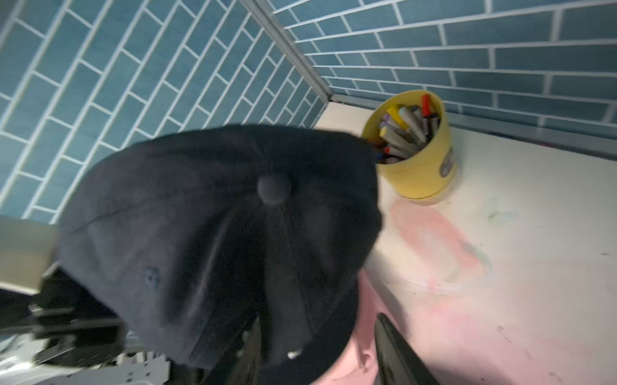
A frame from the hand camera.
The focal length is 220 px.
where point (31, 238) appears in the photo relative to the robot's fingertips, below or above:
above
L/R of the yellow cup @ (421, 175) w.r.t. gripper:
right
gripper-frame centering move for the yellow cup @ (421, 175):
right 15.3 centimetres / down 2.1 centimetres
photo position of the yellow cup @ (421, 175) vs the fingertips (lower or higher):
higher
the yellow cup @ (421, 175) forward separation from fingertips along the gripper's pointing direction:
22.8 centimetres
